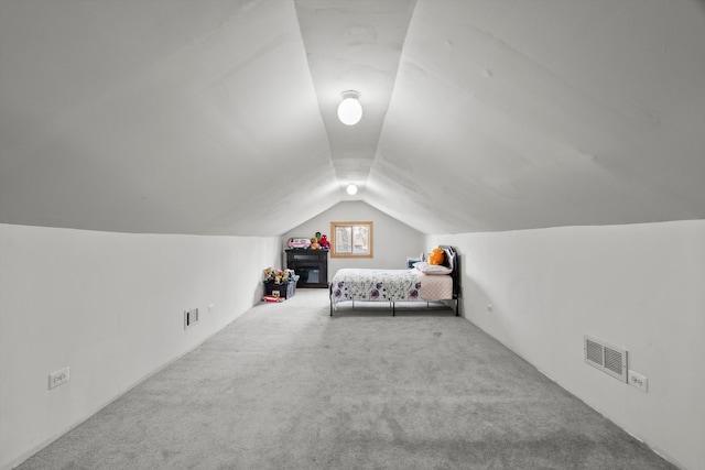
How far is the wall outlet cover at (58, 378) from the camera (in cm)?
217.2
